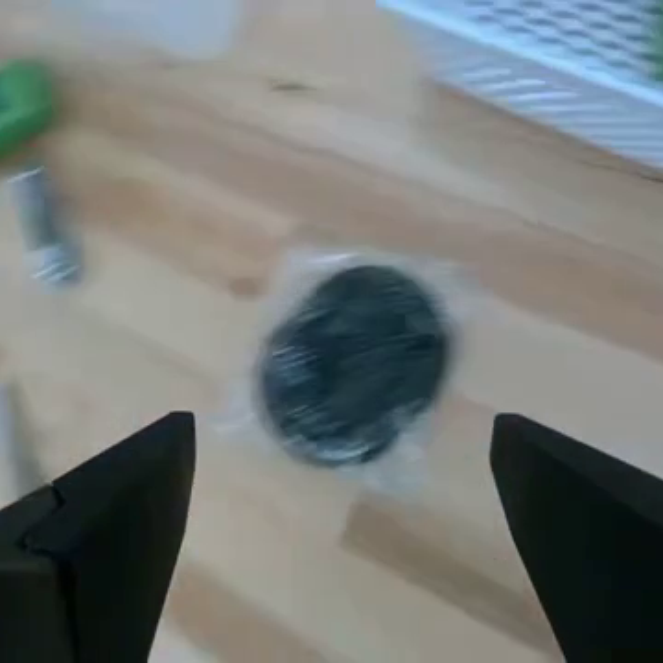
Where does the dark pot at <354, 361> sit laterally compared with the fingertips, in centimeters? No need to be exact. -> right: 2
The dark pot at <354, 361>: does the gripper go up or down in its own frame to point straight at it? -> down
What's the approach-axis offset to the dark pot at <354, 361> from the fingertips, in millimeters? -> 158
